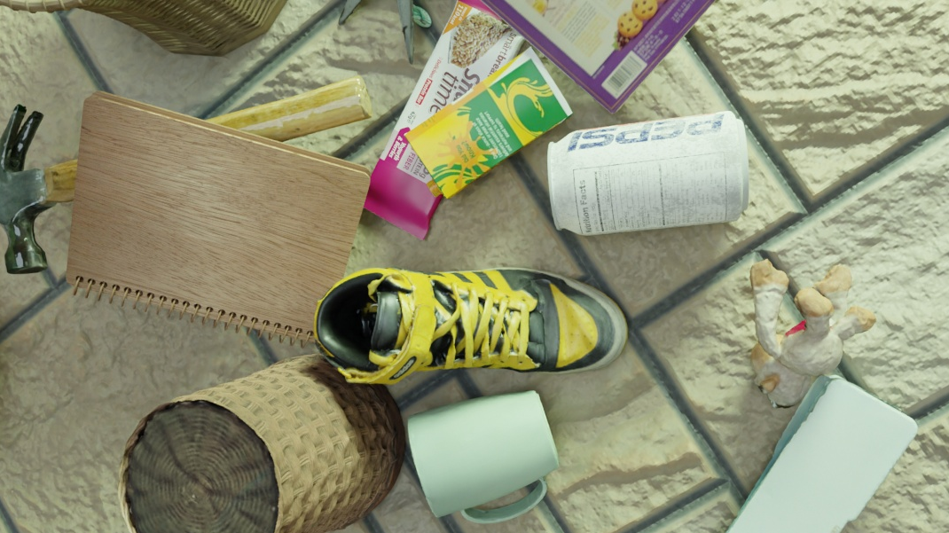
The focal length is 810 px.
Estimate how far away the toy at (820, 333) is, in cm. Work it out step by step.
Endpoints: (774, 267), (775, 407)
Real span: about 10.2 cm
Span in pixels = sqrt((775 - 774)^2 + (407 - 267)^2) = 140 px
Distance from the camera = focal length * real span / span in pixels = 810 * 10.2 / 140 = 59.0 cm
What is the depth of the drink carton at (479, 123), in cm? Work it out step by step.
Endpoints: (424, 167), (553, 79)
Real span: about 12.1 cm
Span in pixels = sqrt((553 - 424)^2 + (167 - 79)^2) = 156 px
Distance from the camera = focal length * real span / span in pixels = 810 * 12.1 / 156 = 62.8 cm
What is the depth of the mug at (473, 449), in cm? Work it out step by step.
Endpoints: (418, 479), (554, 441)
Real span: about 11.2 cm
Span in pixels = sqrt((554 - 418)^2 + (479 - 441)^2) = 141 px
Distance from the camera = focal length * real span / span in pixels = 810 * 11.2 / 141 = 64.3 cm
